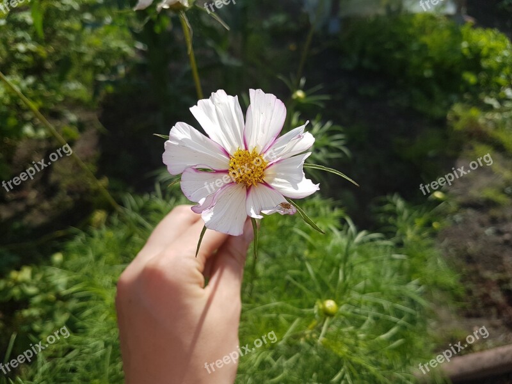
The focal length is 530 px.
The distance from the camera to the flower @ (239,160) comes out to 233 millimeters.
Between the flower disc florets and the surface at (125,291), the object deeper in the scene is the surface at (125,291).
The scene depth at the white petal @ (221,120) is 231 millimeters.
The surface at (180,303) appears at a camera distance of 253 millimeters.
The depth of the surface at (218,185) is 227 millimeters.
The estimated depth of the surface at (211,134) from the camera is 229 millimeters.
